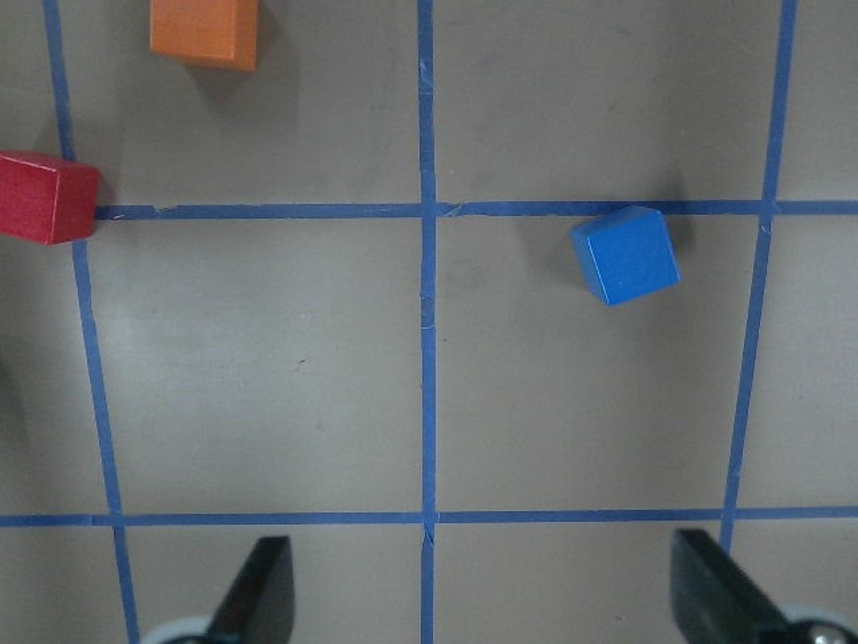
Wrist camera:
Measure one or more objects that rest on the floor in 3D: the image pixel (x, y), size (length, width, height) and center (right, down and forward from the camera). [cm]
blue cube: [626, 254], [5.5, 5.3, 5.1], [12.6, -4.7, 41.4] cm

